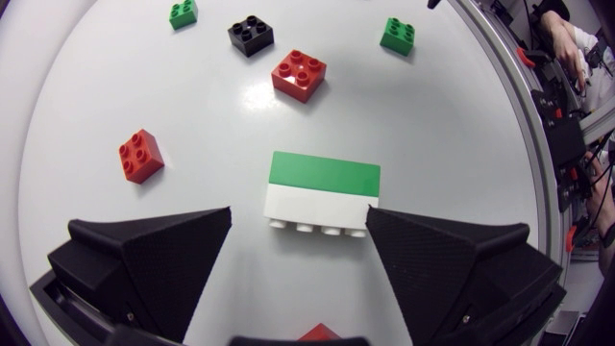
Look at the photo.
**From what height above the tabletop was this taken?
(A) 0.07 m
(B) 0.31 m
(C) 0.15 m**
C

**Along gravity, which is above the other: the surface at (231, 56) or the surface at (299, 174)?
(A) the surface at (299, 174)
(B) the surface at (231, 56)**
A

